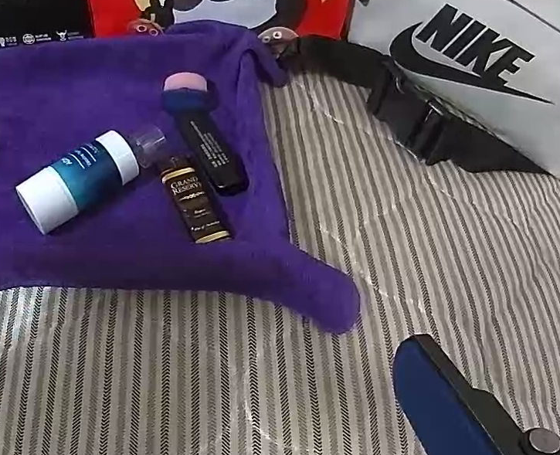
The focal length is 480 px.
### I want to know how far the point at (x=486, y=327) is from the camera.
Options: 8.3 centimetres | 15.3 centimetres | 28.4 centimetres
28.4 centimetres

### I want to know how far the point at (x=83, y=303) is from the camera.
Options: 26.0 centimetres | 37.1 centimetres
26.0 centimetres

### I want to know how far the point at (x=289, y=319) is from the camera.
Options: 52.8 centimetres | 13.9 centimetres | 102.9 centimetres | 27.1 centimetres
27.1 centimetres

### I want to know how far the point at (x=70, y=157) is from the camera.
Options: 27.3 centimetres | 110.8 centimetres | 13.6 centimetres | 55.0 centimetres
27.3 centimetres

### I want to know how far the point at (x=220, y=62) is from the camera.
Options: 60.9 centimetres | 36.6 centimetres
36.6 centimetres

